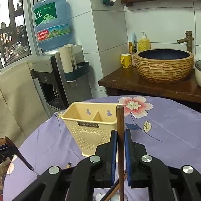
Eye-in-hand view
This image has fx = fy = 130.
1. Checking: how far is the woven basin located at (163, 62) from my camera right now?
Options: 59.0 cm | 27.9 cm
59.0 cm
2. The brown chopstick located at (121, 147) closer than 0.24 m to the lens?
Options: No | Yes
Yes
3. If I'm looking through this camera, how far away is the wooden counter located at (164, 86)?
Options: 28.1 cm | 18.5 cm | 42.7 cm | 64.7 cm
64.7 cm
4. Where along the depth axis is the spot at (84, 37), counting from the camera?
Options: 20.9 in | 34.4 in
34.4 in
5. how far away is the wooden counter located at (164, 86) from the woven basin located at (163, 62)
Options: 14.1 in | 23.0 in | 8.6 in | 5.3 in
5.3 in
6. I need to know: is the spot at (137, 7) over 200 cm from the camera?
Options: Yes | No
No
